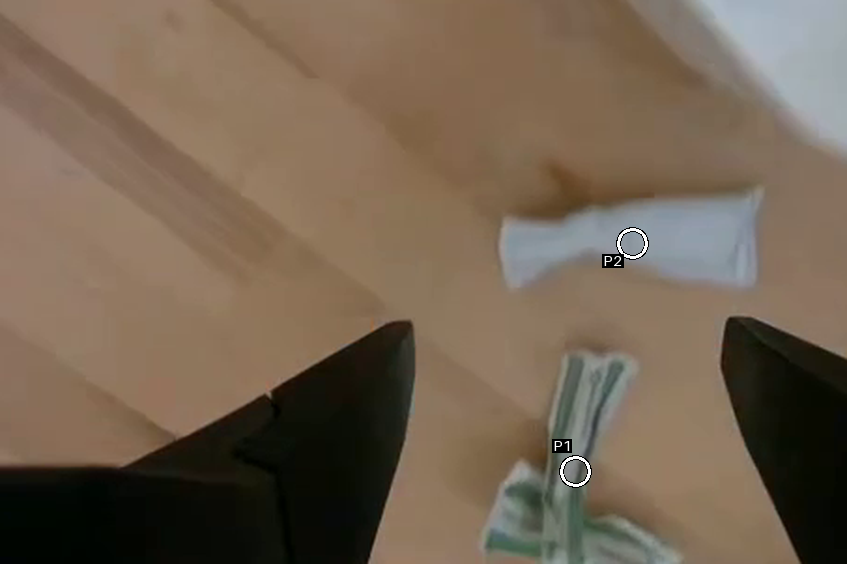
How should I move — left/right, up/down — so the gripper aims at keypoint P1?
1.3 centimeters to the right and 9.9 centimeters down
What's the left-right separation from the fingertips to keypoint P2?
3.0 centimeters to the right
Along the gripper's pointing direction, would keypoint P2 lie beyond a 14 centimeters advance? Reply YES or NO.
NO
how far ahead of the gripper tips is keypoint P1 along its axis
7.8 centimeters
